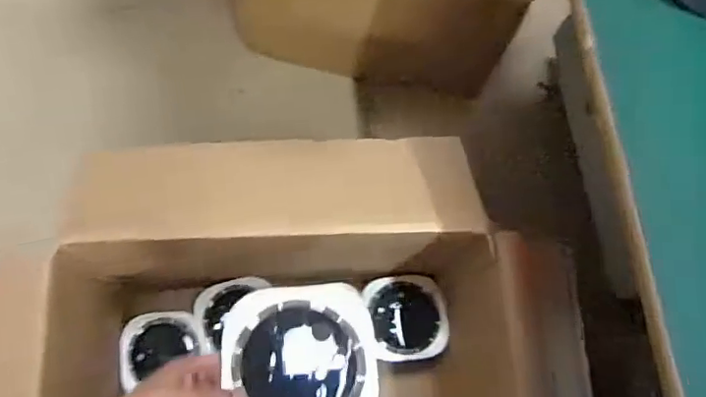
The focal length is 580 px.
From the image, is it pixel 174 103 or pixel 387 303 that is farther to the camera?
pixel 174 103

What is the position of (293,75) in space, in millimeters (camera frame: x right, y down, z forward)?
(-129, -264, 1240)

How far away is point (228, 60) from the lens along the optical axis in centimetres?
120.0

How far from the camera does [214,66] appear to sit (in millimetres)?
1198

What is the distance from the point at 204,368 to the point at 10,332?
0.50m

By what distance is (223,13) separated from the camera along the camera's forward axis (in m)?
1.14

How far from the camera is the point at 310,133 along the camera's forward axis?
128.8 centimetres

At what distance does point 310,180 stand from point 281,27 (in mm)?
457

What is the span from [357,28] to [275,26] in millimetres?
164

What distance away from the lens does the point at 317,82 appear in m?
1.25

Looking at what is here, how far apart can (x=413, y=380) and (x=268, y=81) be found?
68.0cm

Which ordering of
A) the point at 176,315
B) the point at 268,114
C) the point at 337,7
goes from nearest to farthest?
1. the point at 176,315
2. the point at 337,7
3. the point at 268,114

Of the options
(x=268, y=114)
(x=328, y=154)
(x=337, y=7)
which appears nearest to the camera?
(x=328, y=154)

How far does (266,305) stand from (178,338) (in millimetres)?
454

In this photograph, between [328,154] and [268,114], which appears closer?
[328,154]

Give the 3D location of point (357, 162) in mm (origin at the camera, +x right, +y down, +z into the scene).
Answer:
(6, -53, 868)

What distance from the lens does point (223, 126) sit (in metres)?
1.25

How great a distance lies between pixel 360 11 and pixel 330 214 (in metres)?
0.48

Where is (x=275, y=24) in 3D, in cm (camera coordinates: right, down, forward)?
(-15.6, -35.0, 116.2)

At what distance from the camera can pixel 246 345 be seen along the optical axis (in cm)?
51.8

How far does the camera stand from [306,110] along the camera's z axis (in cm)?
126.2

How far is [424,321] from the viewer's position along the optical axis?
0.96 meters
